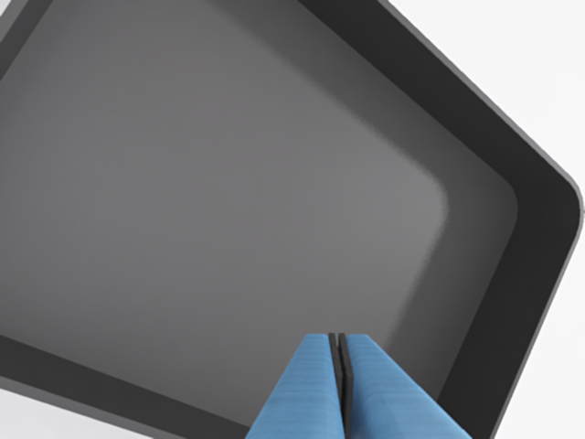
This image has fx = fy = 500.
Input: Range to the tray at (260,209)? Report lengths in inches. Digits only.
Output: 7.8
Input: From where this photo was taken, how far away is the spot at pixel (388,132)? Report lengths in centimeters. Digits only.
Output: 22.2
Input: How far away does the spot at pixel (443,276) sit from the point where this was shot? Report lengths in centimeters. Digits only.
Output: 24.3
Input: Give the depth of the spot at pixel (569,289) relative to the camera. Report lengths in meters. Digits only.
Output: 0.292
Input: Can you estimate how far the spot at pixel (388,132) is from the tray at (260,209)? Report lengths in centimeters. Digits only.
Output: 6.9
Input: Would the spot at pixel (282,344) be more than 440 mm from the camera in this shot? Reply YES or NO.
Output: NO
